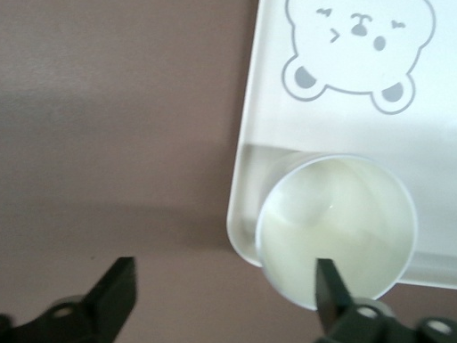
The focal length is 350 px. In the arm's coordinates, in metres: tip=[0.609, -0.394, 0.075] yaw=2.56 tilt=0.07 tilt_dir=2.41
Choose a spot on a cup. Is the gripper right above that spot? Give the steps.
Cup: at (339, 208)
Going straight down, the gripper lands at: (225, 227)
Offset right in the image ≈ 0.081 m
Offset up in the image ≈ 0.013 m
Image right, in the arm's axes = (cos(yaw), sin(yaw)) = (cos(2.56), sin(2.56)) = (-0.836, 0.549)
Image up, in the arm's axes = (-sin(yaw), cos(yaw)) = (-0.549, -0.836)
Move = offset right × image right + offset up × image up = 0.081 × (-0.836, 0.549) + 0.013 × (-0.549, -0.836) = (-0.075, 0.034) m
Goal = tip + move = (0.609, -0.394) + (-0.075, 0.034) = (0.534, -0.360) m
Distance to move = √((-0.075)² + 0.034²) = 0.082 m
Lined up (within 0.02 m)? 0.082 ≥ 0.02, so no
